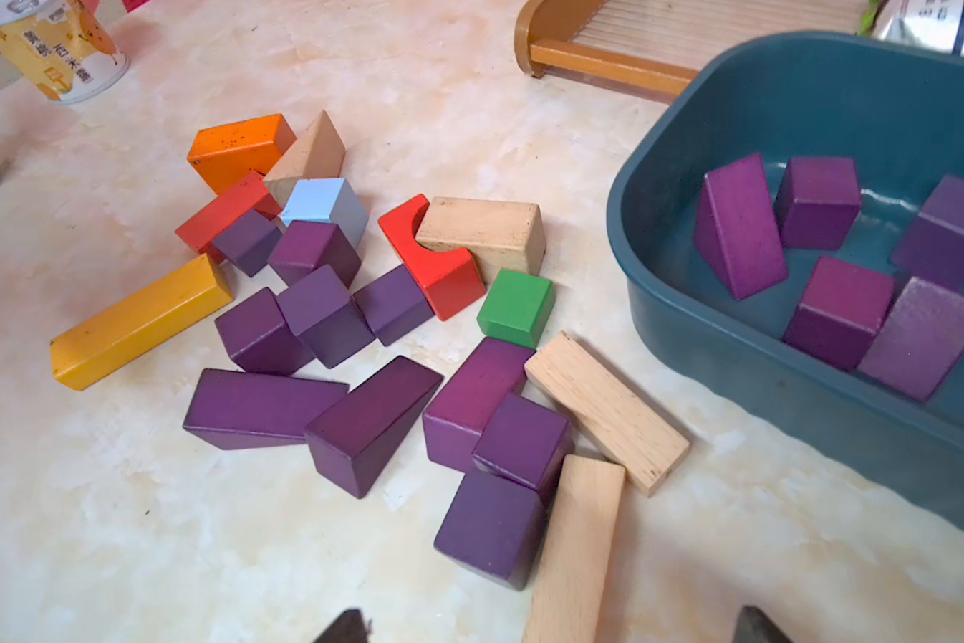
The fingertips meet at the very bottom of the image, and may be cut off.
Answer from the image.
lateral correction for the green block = left
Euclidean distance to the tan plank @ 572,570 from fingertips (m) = 0.081
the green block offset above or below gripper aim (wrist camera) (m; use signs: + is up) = 0.008
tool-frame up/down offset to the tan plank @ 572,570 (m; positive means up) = -0.052
